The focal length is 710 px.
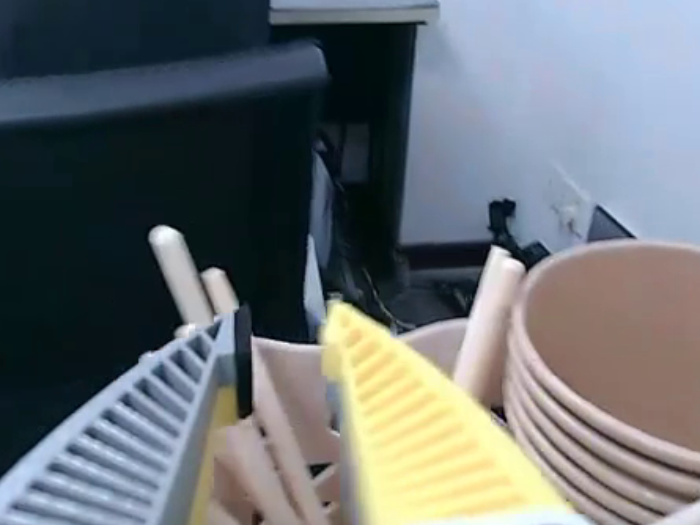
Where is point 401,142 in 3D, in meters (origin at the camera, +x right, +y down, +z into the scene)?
(0.108, -0.250, 1.486)

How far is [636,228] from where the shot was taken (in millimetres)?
1133

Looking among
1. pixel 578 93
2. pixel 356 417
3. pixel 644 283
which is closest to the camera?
pixel 356 417

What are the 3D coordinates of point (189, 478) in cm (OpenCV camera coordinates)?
(-2.1, 2.8, 9.5)

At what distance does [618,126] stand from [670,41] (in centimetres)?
16.7

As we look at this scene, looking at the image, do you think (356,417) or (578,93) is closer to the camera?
(356,417)

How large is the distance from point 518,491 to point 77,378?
13.76 inches

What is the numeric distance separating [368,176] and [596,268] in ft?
4.57

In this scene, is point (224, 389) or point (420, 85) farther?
point (420, 85)

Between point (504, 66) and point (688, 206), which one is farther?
point (504, 66)

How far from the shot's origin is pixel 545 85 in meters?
1.32

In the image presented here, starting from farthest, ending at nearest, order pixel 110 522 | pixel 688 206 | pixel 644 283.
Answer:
1. pixel 688 206
2. pixel 644 283
3. pixel 110 522

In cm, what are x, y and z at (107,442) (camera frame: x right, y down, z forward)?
(-3.2, 2.3, 9.3)

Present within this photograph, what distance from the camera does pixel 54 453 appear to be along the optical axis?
89mm

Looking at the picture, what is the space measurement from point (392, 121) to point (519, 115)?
0.822 feet

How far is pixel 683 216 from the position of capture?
3.361 ft

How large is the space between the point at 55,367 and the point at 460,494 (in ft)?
1.13

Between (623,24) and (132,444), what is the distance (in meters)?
1.15

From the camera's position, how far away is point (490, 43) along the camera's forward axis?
4.537ft

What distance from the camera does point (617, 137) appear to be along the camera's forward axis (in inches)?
45.09

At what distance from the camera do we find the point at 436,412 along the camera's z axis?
0.10m

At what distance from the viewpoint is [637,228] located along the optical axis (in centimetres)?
112.9

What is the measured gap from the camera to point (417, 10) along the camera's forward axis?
128.2cm
